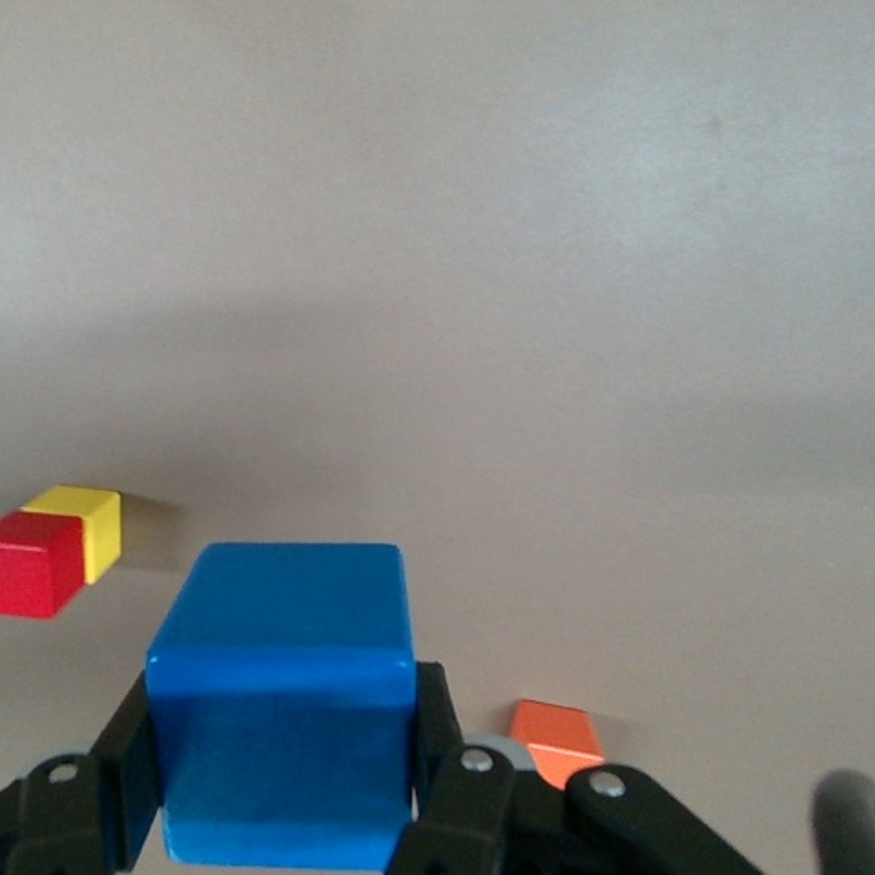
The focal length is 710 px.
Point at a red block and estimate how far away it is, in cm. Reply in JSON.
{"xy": [30, 556], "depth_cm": 40.9}
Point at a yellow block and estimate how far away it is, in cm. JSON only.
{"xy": [99, 505], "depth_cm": 47.6}
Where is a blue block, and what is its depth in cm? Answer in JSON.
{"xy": [281, 666], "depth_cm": 12.9}
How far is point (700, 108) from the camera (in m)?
0.397
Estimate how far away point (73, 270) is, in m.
0.463
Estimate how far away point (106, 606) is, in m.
0.528
